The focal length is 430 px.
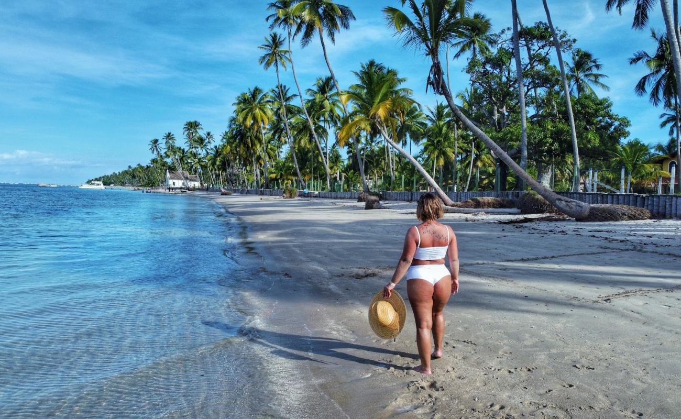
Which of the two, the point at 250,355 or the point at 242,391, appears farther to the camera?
the point at 250,355

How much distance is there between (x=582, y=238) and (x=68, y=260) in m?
11.7

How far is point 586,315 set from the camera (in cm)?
432

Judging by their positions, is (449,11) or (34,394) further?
(449,11)

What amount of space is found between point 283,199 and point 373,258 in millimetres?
37659

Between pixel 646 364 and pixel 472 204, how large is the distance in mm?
16070

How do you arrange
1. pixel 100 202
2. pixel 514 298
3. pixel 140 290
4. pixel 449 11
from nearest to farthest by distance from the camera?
pixel 514 298, pixel 140 290, pixel 449 11, pixel 100 202

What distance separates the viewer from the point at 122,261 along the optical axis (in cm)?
938

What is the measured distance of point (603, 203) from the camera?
15977 mm

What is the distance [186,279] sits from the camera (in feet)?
23.9

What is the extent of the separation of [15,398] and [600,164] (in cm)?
5245

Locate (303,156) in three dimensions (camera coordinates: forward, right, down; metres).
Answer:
(64.62, -5.69, -8.00)

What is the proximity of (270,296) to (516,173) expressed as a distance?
12.5 metres

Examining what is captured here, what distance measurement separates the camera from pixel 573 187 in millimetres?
22344

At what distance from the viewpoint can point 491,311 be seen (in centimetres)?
459

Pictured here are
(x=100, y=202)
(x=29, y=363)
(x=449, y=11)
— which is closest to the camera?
(x=29, y=363)

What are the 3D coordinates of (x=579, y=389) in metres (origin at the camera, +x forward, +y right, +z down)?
(2.87, 1.61, 1.21)

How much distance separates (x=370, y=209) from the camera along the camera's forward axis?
952 inches

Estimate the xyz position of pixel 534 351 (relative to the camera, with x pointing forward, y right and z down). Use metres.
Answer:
(3.51, 1.60, 1.17)

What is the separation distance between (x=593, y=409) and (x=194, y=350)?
322 centimetres

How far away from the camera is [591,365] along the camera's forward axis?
3.20 meters

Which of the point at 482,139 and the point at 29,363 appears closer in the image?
the point at 29,363

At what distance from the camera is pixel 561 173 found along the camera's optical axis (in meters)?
40.6
